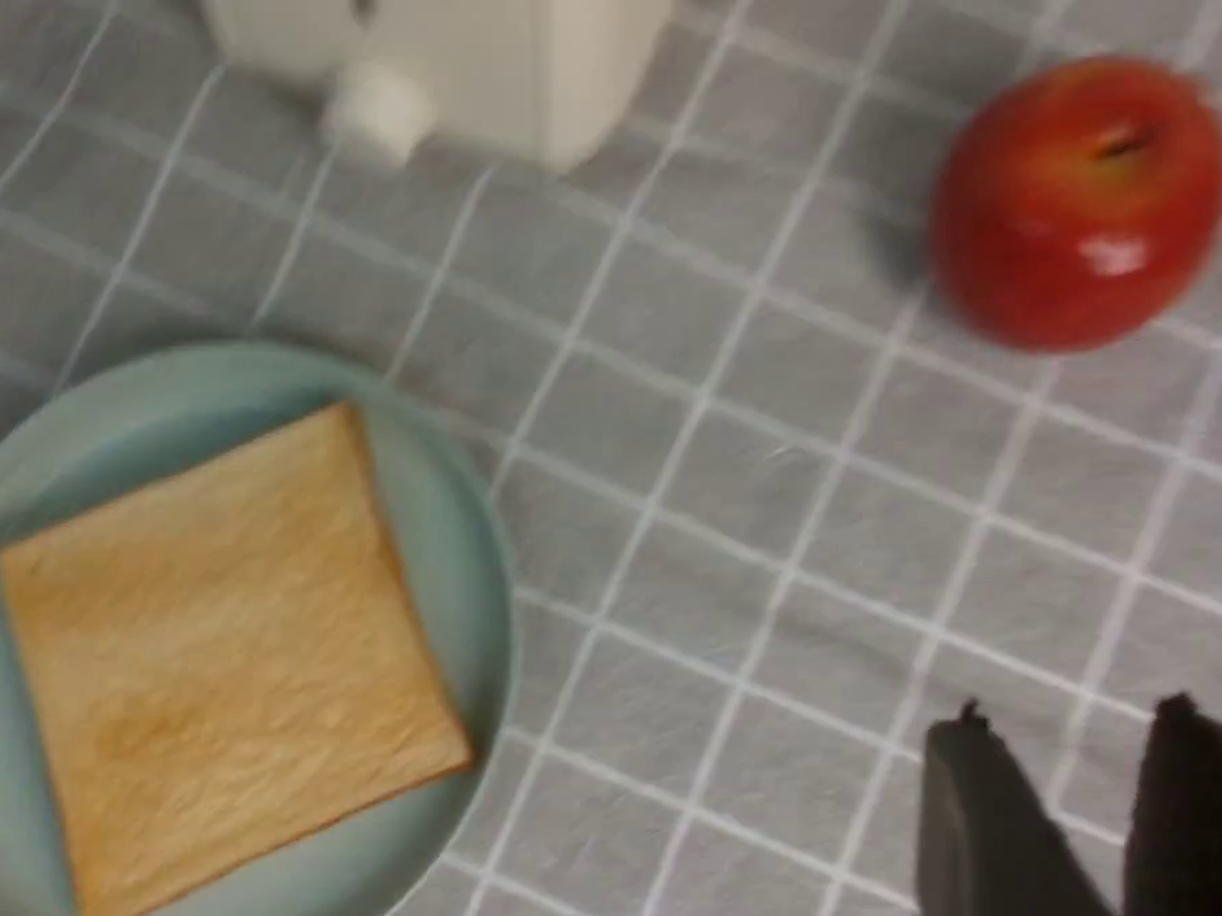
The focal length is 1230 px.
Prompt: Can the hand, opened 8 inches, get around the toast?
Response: Yes

